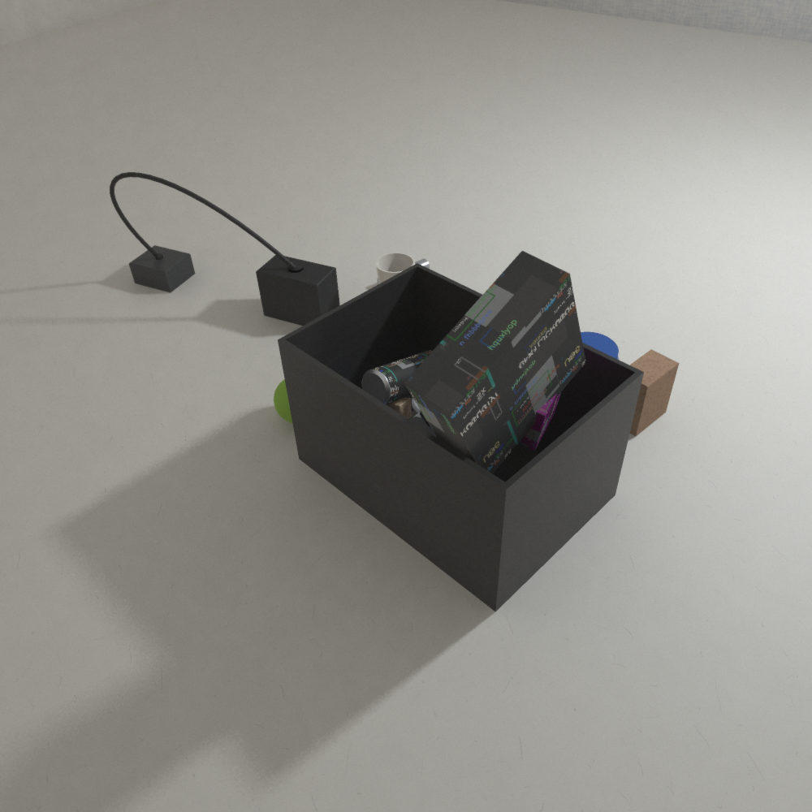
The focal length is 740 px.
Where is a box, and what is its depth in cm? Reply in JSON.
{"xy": [502, 362], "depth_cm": 73.1}
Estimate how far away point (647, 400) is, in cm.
107.5
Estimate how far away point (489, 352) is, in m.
0.725
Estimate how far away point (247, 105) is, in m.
2.250
